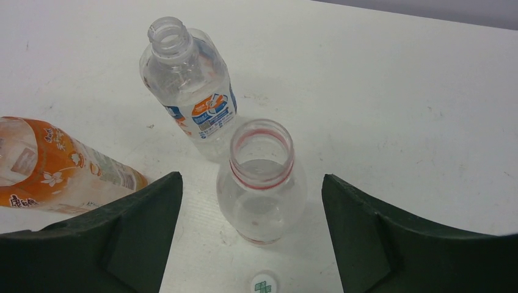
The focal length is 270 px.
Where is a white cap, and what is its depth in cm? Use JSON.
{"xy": [259, 281], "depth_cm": 29.7}
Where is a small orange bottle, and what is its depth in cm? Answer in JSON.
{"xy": [60, 177], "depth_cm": 18.6}
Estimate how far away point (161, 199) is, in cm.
11.7
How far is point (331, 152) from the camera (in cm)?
34.9
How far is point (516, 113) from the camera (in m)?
0.36
